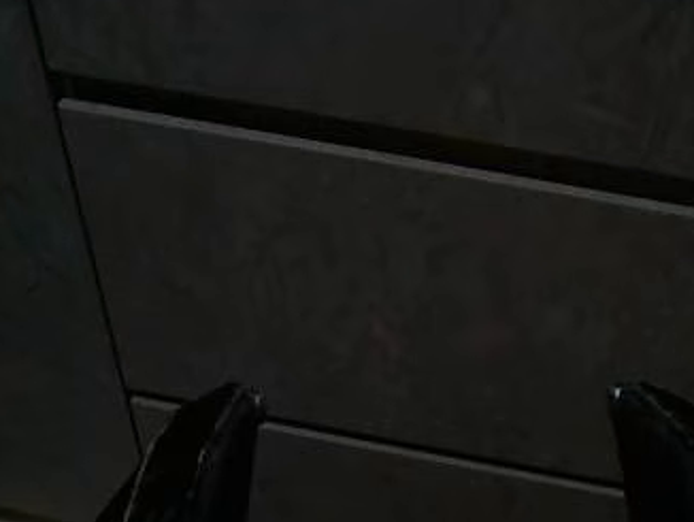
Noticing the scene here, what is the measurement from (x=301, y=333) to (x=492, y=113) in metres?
0.198

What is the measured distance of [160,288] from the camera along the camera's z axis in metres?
0.506

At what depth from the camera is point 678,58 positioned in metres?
0.329

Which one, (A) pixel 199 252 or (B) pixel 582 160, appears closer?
(B) pixel 582 160

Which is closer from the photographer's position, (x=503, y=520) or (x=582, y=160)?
(x=582, y=160)

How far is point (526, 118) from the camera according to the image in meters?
0.363

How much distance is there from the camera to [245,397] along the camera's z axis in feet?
0.343

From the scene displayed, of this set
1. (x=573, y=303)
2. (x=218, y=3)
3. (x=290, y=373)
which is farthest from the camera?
(x=290, y=373)

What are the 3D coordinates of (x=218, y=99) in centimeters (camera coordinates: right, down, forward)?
(-5.8, -7.2, 39.5)

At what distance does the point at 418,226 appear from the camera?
424 mm

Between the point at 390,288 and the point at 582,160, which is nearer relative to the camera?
the point at 582,160

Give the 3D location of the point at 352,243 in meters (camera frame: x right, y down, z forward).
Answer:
(0.002, -0.009, 0.444)

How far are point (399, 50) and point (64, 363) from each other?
356 millimetres

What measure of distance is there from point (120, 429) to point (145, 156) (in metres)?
0.291

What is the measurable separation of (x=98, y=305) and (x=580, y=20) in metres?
0.335

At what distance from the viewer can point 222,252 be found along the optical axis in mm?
471

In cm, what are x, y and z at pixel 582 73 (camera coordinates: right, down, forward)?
(9.2, -7.3, 34.2)

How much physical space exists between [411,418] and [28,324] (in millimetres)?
255

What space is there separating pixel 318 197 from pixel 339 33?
9.3 centimetres

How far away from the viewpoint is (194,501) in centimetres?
8.0

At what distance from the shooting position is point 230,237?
0.460 metres

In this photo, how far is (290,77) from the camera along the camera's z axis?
375 mm

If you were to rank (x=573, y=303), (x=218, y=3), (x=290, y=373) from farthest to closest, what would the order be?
(x=290, y=373) > (x=573, y=303) > (x=218, y=3)
